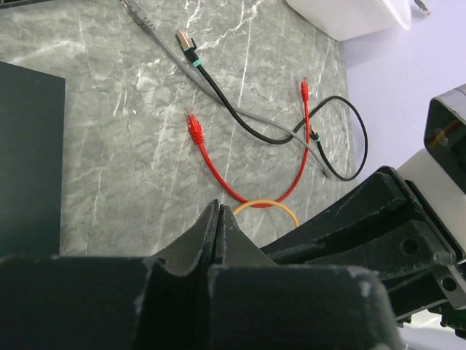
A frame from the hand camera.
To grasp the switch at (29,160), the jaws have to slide left.
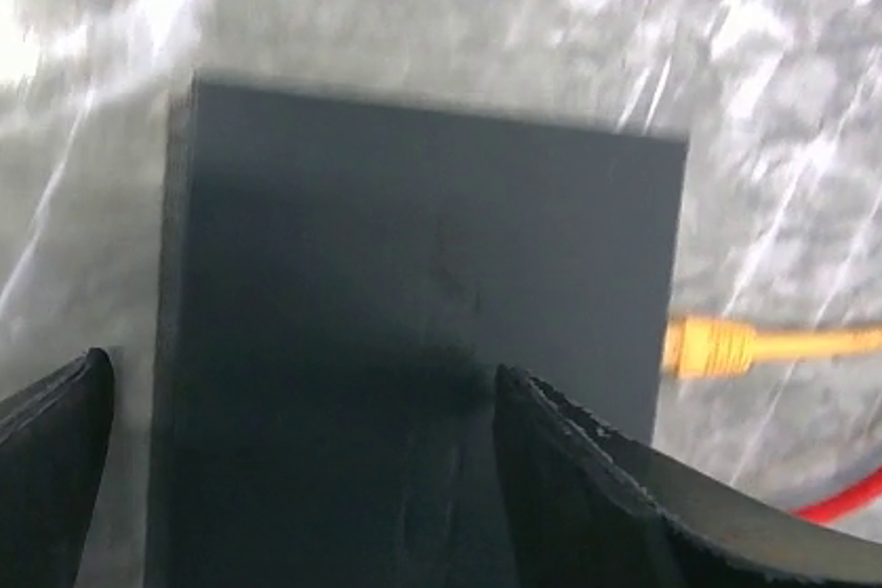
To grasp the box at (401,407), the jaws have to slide right.
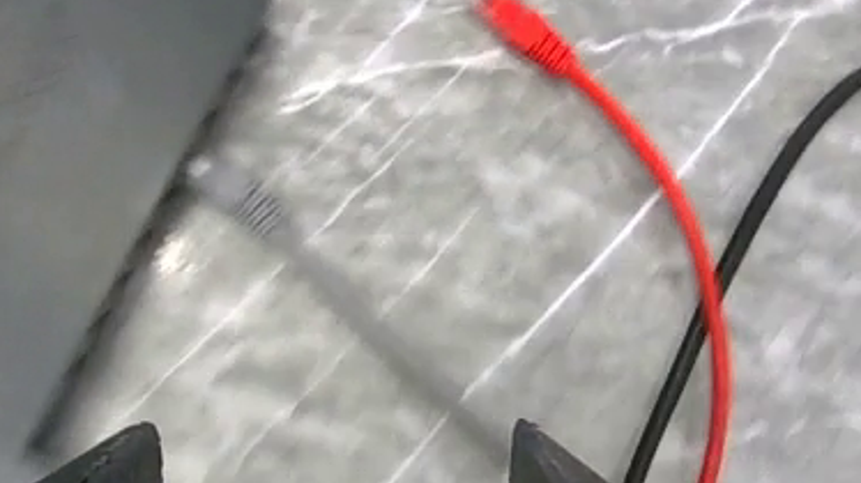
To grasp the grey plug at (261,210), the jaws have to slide left.
